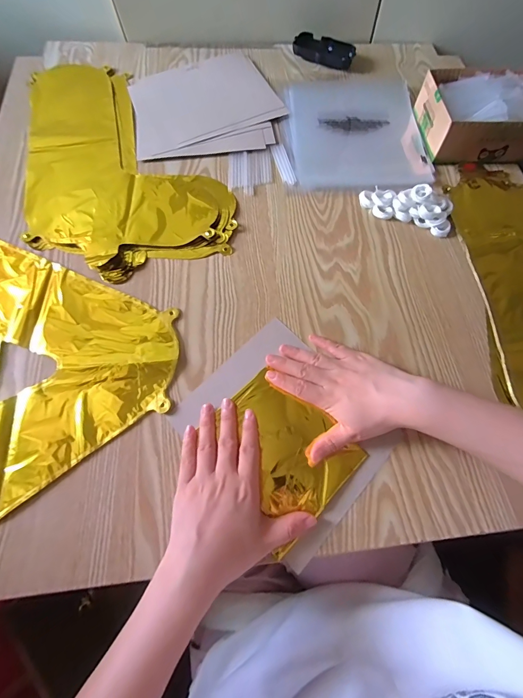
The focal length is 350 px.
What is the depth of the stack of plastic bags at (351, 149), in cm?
54.6
